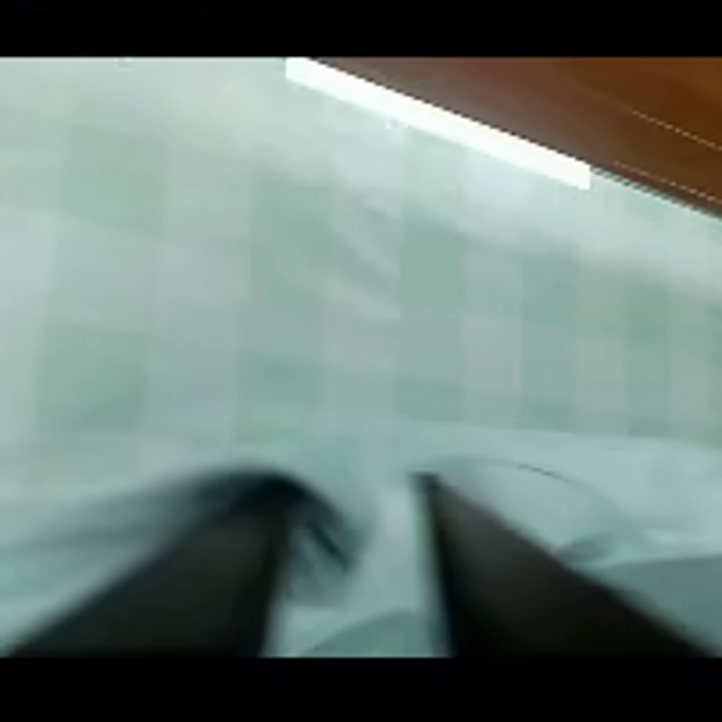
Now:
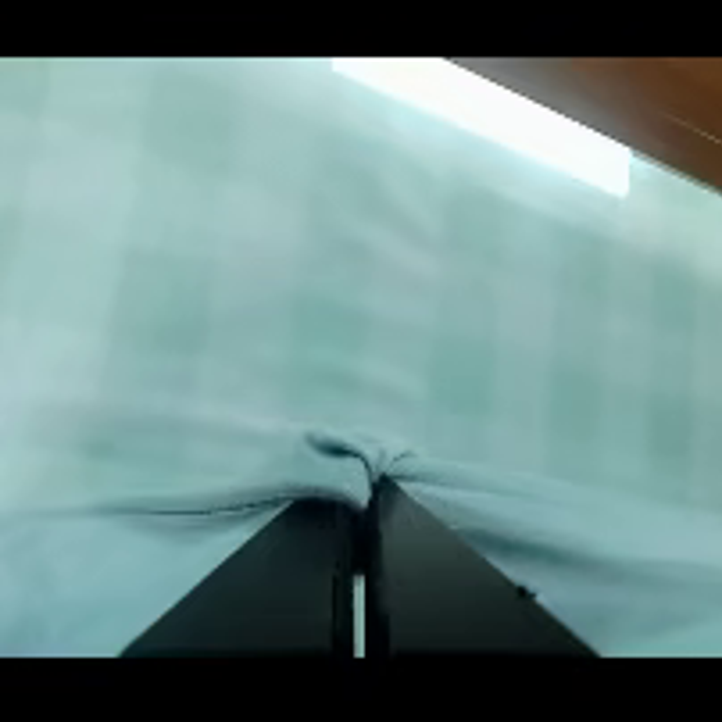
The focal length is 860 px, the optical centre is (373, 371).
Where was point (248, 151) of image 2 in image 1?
[170, 197]
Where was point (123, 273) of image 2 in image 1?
[38, 345]
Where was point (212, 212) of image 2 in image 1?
[135, 267]
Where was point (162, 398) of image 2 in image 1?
[92, 478]
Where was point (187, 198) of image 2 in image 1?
[106, 254]
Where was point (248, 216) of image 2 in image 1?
[175, 268]
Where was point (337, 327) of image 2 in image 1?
[282, 378]
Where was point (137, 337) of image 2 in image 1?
[59, 414]
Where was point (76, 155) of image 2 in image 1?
out of view
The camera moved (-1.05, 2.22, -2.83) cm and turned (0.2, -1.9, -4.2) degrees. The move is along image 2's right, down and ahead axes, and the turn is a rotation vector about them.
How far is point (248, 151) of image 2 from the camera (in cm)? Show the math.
In image 1: (170, 197)
Lens distortion: small
Without the rotation = (170, 197) rotated by (-0.2, 1.9, 4.2) degrees = (213, 188)
Disparity in y = 188 - 151 = 37 px
Pixels from centre = 188 - 371 = -183 px
Depth = (focal length * move down - pixels from centre * move ahead) / disparity = (860 * 2.22 - (-183) * (-2.83)) / 37 = (1909.2 - 517.89) / 37 = 1391.31 / 37 = 37.6 cm
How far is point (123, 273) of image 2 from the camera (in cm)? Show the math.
In image 1: (38, 345)
Lens distortion: small
Without the rotation = (38, 345) rotated by (-0.2, 1.9, 4.2) degrees = (73, 325)
Disparity in y = 325 - 273 = 52 px
Pixels from centre = 325 - 371 = -46 px
Depth = (focal length * move down - pixels from centre * move ahead) / disparity = (860 * 2.22 - (-46) * (-2.83)) / 52 = (1909.2 - 130.18) / 52 = 1779.02 / 52 = 34.2 cm
